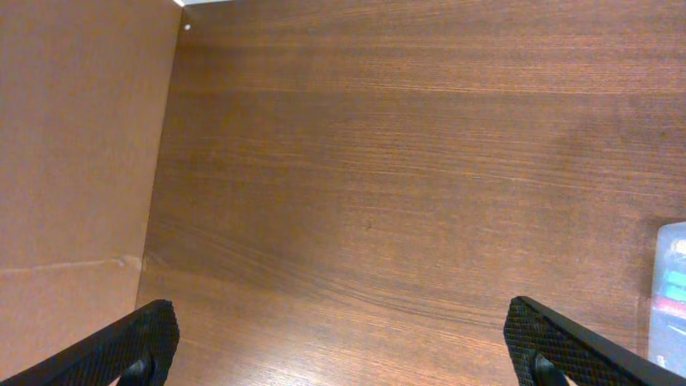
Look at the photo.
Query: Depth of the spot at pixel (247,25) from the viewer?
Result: 53.6 cm from the camera.
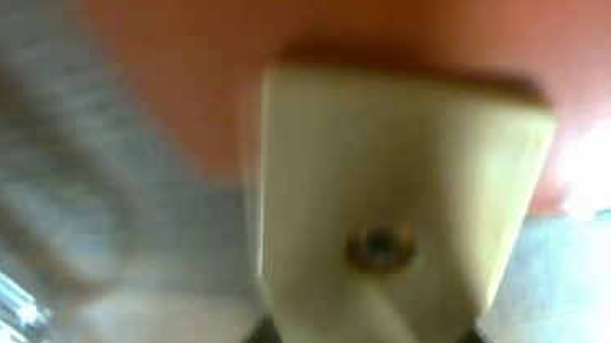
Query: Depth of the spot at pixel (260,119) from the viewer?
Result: 8.3 cm from the camera.
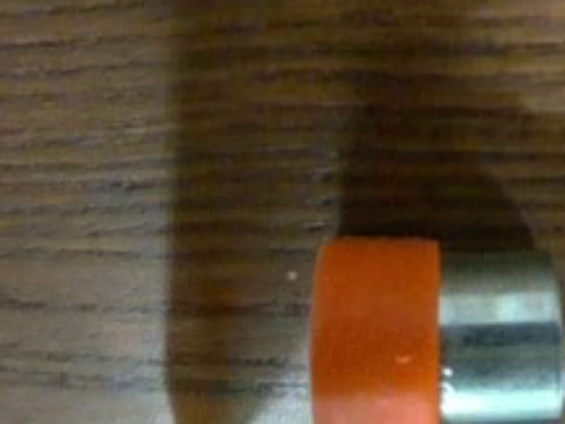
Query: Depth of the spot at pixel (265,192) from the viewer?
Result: 8.9 cm from the camera.
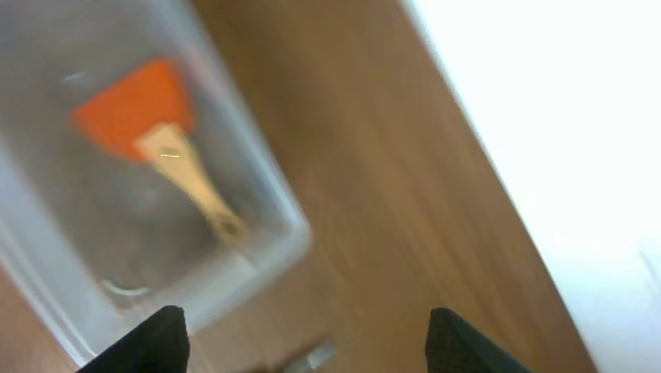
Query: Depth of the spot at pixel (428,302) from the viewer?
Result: 49.2 cm from the camera.
